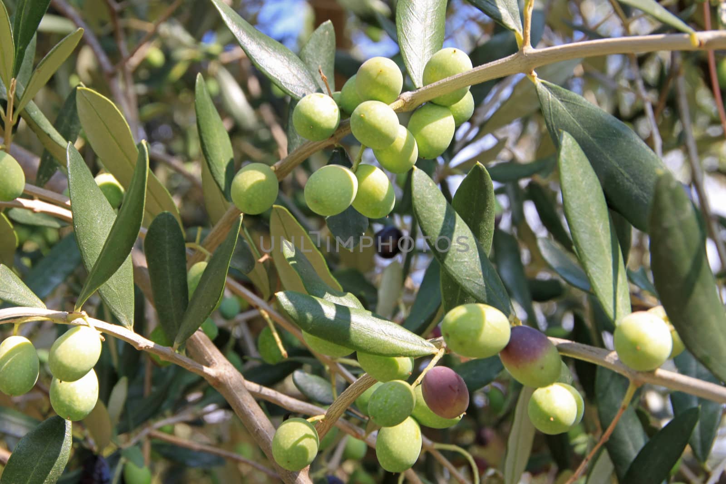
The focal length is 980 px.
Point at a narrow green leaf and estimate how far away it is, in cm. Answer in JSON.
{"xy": [592, 230], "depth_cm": 28.8}
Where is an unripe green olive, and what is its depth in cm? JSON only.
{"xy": [475, 330], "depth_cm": 26.9}
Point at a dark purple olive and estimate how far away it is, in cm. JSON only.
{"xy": [445, 393], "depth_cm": 29.3}
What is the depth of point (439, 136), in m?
0.318
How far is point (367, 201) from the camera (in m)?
0.321
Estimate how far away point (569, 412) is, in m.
0.292
